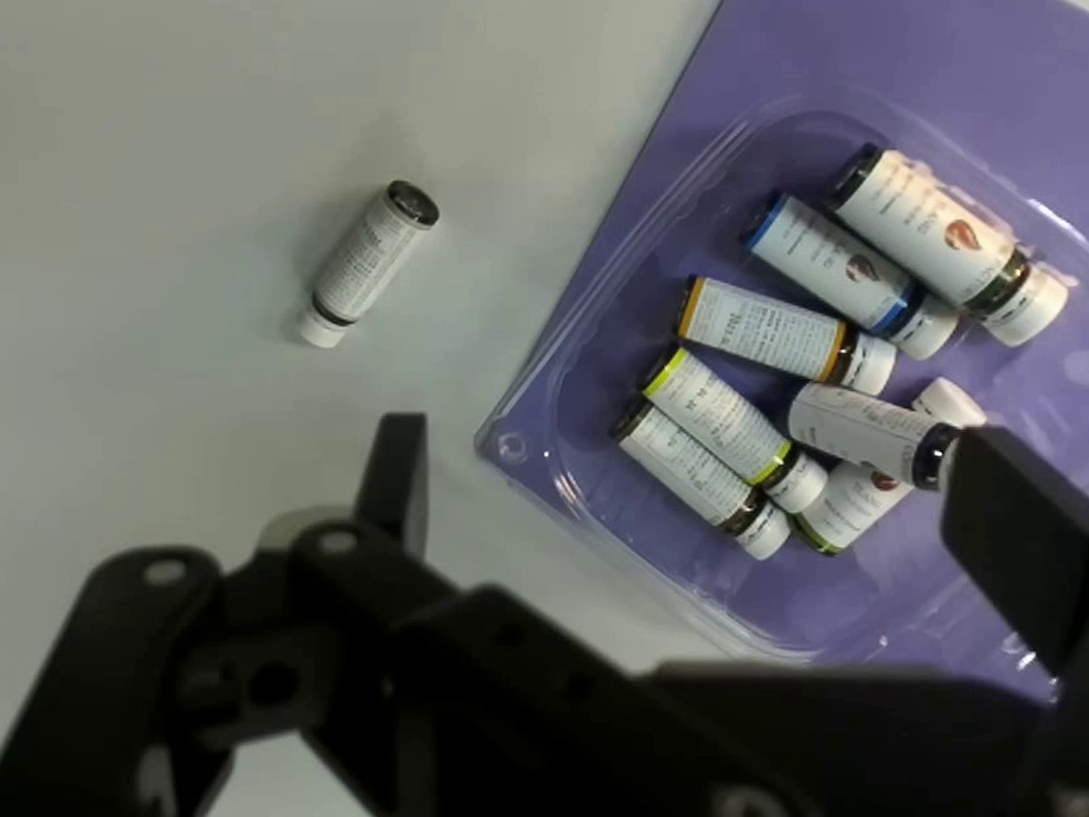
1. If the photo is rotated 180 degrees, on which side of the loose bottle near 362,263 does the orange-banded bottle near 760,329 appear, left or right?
Left.
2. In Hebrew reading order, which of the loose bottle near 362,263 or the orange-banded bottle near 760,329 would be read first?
The orange-banded bottle.
